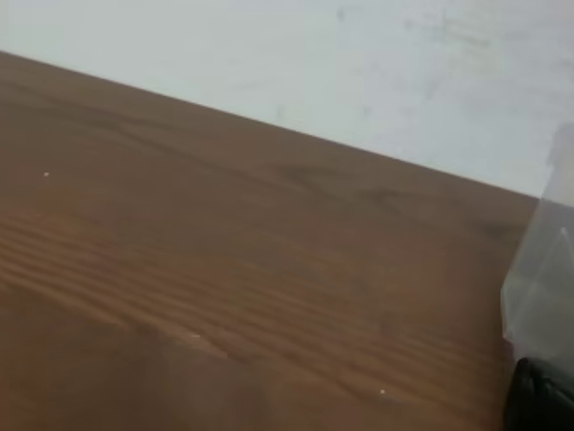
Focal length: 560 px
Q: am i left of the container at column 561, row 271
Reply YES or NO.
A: YES
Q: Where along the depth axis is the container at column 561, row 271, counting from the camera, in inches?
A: 12.7
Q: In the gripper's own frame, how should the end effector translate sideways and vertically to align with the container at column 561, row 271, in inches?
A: 7.6 to the right, then 4.3 down
